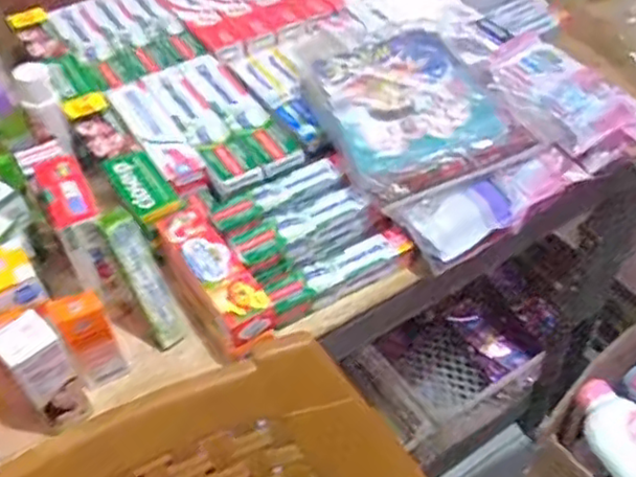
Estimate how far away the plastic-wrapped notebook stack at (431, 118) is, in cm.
75.8
